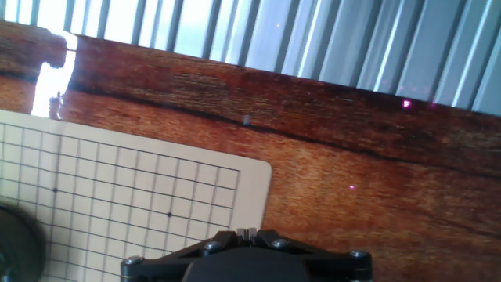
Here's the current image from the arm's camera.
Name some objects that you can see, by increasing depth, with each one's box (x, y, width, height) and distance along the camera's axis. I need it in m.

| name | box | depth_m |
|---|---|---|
| black round bowl | [0, 204, 45, 78] | 0.400 |
| beige go board | [0, 110, 272, 171] | 0.419 |

